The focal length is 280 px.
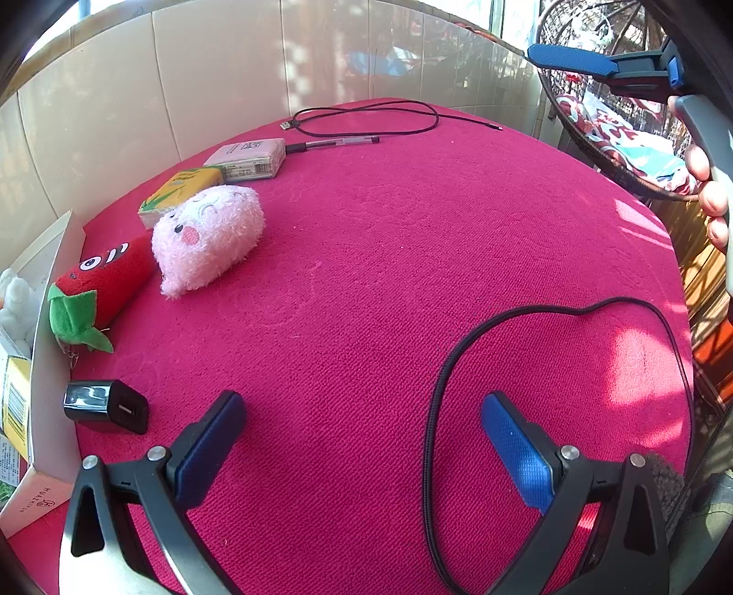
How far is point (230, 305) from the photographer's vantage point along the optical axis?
144 mm

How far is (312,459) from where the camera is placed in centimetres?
9.8

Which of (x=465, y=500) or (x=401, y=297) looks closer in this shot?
(x=465, y=500)

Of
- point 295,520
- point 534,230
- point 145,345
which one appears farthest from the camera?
point 534,230

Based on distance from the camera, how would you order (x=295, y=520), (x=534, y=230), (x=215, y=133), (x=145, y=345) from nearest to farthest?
(x=295, y=520) → (x=145, y=345) → (x=534, y=230) → (x=215, y=133)

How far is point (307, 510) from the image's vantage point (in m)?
0.086

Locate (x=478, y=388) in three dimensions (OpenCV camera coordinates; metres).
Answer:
(0.052, 0.035, 0.116)

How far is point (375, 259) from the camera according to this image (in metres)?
0.165

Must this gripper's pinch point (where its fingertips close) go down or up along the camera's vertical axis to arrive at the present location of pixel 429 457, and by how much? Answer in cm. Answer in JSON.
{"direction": "down", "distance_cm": 2.3}

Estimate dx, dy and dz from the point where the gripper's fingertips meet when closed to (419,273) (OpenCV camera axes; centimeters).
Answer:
(3.3, -5.6, 2.8)

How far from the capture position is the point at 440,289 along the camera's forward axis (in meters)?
0.150

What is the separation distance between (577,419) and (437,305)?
97 millimetres

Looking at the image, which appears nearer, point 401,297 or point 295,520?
point 295,520

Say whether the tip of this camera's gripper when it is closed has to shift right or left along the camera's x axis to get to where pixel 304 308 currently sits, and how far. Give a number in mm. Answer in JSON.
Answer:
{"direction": "left", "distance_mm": 30}

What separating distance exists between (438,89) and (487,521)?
886 millimetres

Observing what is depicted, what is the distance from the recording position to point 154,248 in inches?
5.04

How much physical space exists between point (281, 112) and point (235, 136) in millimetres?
90

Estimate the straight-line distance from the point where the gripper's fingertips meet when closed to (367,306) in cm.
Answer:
3.9

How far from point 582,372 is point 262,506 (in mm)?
166

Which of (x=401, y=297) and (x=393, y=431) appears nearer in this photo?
(x=393, y=431)

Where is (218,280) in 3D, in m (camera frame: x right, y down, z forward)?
(-0.088, -0.018, 0.156)

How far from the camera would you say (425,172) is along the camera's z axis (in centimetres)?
23.9

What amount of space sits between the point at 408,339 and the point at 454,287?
45 millimetres

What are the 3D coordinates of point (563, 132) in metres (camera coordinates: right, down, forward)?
(1.338, -1.185, 1.243)

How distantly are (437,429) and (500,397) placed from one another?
29 millimetres

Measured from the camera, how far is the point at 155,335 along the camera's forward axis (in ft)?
0.429

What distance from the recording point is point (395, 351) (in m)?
0.128
